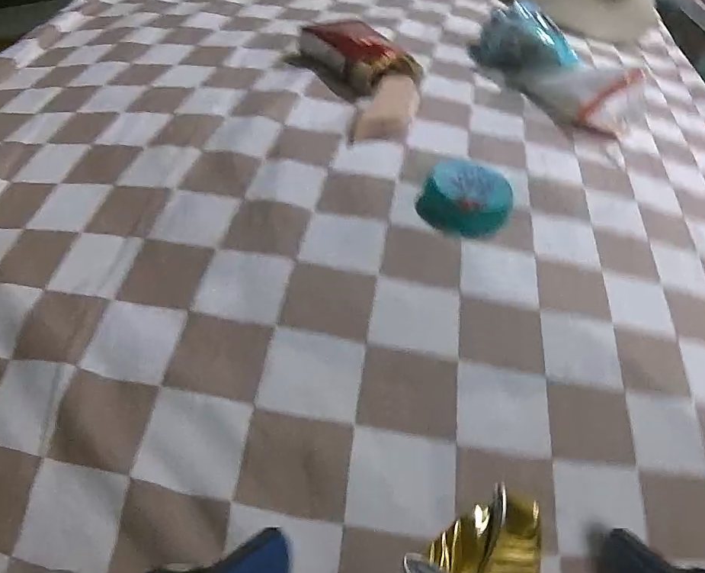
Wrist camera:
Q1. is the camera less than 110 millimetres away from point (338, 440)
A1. No

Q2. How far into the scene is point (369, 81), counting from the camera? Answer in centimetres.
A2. 38.0 centimetres

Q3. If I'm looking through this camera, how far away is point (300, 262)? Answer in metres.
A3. 0.266 metres

